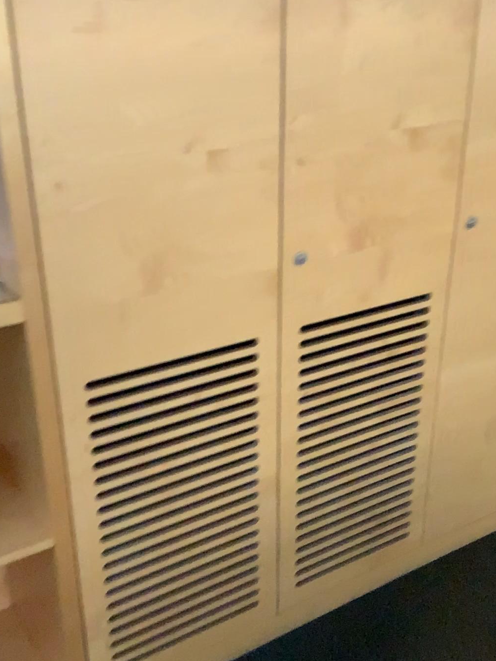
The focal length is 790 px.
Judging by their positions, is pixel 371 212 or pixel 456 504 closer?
pixel 371 212

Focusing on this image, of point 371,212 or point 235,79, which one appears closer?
point 235,79

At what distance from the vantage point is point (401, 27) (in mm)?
1700

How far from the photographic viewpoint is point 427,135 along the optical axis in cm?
184

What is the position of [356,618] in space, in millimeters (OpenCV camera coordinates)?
(301, 795, 2146)

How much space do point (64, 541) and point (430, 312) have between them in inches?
42.0

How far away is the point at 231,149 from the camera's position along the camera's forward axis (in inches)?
61.7

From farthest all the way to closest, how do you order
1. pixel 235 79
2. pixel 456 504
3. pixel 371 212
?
pixel 456 504, pixel 371 212, pixel 235 79

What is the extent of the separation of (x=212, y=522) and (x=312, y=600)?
482 millimetres

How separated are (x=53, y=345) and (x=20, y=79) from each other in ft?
1.55

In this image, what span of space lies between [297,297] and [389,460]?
0.63 m

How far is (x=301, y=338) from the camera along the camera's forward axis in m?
1.83

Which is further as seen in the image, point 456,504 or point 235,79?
point 456,504

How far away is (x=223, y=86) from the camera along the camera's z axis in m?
1.51

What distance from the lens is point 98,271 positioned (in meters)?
1.48

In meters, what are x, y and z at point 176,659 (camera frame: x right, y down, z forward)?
(-0.18, 0.82, 1.91)

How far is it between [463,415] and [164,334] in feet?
3.45

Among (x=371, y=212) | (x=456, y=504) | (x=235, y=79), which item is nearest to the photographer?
(x=235, y=79)

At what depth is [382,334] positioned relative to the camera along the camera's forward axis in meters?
1.98

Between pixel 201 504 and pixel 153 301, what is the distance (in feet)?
1.73

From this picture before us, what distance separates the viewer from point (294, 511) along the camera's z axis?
2.00 metres

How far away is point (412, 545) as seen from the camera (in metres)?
2.32

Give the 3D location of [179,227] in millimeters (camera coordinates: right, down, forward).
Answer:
(-134, -201, 1554)
